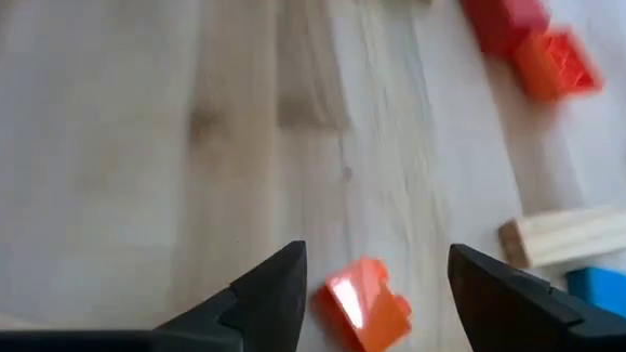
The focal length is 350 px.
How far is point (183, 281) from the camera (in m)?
0.147
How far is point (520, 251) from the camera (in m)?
0.174
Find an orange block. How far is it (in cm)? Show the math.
Position in the image: (365, 313)
Opposite edges: (340, 272), (389, 346)
Span in pixels = √((389 − 340)² + (346 − 272)²) = 89 px
True span ≈ 3.4 cm
Distance = focal length × true span / span in pixels = 350 × 3.4 / 89 = 13.4 cm
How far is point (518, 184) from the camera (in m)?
0.199
